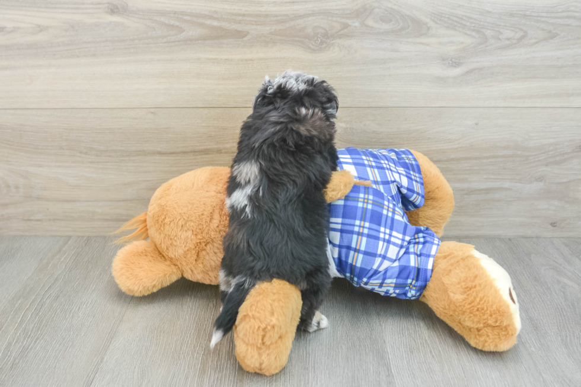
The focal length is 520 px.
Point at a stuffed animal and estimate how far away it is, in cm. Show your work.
Position in the image: (358, 252)
Edges: (121, 240), (506, 272)
Span in the image = √((506 - 121)² + (272 - 240)²) = 386 px
Physical span ≈ 49.2 cm
Depth = focal length × physical span / span in the image = 520 × 49.2 / 386 = 66.3 cm
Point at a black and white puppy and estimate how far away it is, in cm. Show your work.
Position in the image: (281, 196)
Edges: (212, 345), (297, 73)
Span in the image = √((297 - 212)² + (345 - 73)²) = 285 px
Physical span ≈ 33.6 cm
Depth = focal length × physical span / span in the image = 520 × 33.6 / 285 = 61.3 cm
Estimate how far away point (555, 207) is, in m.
0.870
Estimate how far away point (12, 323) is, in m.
0.699
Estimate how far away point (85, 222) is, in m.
0.911
